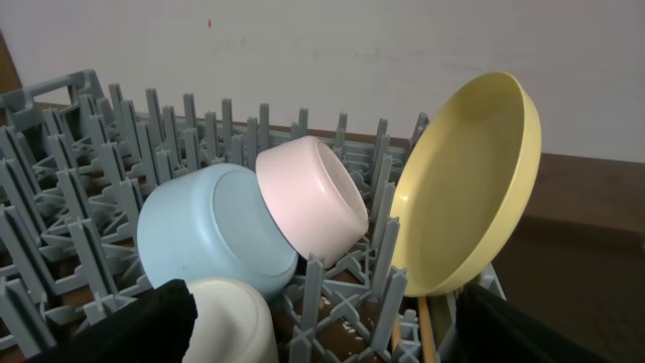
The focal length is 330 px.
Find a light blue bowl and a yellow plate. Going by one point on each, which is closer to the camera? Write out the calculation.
Light blue bowl: at (209, 236), depth ≈ 19.0 cm
Yellow plate: at (465, 187), depth ≈ 27.1 cm
Depths: 19.0 < 27.1
Answer: light blue bowl
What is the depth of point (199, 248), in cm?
18.8
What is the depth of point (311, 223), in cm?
23.8
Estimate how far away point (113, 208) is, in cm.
34.8
